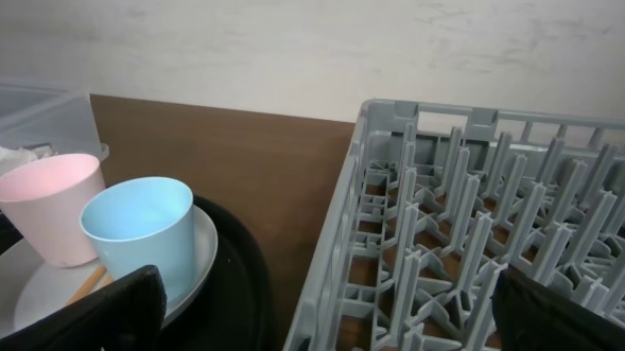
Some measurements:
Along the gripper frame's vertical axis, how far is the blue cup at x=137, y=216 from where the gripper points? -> Down: 93 mm
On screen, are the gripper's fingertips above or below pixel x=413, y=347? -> Above
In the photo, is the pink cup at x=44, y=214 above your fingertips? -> Yes
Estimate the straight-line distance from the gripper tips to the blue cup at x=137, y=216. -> 252 mm
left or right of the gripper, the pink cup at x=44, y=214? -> Left
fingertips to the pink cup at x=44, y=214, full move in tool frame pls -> Left: 225 mm, down: 81 mm, forward: 154 mm
